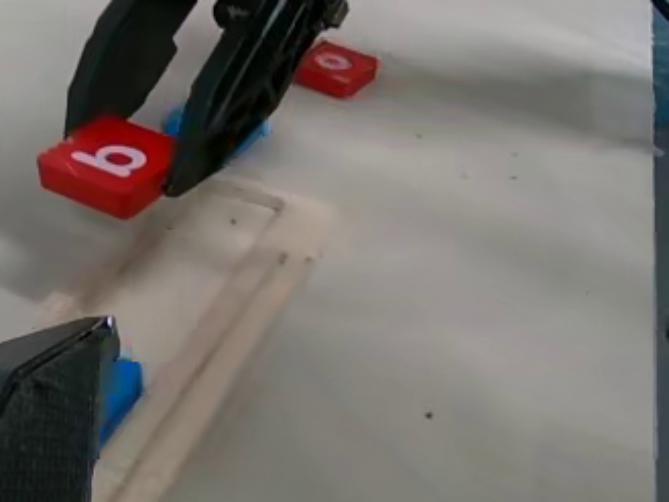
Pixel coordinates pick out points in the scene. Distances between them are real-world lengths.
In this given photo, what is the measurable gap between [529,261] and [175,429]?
0.133 m

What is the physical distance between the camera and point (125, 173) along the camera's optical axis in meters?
0.212

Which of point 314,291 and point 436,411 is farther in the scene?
point 314,291

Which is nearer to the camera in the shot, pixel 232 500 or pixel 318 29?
pixel 232 500

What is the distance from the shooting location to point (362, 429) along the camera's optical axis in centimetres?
20.4

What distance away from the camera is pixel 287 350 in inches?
8.84

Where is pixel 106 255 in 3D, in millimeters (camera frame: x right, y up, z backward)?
(-70, -1, -249)

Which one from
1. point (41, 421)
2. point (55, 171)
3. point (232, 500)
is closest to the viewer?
point (41, 421)

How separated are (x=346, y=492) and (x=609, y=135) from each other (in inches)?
8.87

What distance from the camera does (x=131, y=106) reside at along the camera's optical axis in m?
0.247

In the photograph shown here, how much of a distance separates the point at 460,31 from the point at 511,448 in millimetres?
275

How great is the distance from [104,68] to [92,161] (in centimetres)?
3.5

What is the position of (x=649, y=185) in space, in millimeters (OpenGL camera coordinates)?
(123, 25, -317)

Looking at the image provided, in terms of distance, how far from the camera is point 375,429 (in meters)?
0.205

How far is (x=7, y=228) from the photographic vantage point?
0.255 meters

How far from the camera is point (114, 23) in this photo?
0.783ft

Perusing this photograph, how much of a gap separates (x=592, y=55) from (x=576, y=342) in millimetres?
228

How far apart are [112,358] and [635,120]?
0.318 metres

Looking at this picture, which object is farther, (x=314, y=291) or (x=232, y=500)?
(x=314, y=291)

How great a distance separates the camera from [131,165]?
0.709 ft

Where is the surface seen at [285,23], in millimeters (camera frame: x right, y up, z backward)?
(-14, 65, -234)

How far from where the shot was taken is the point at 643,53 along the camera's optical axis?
43.0cm

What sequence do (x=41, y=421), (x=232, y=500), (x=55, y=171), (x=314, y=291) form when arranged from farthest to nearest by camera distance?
(x=314, y=291)
(x=55, y=171)
(x=232, y=500)
(x=41, y=421)
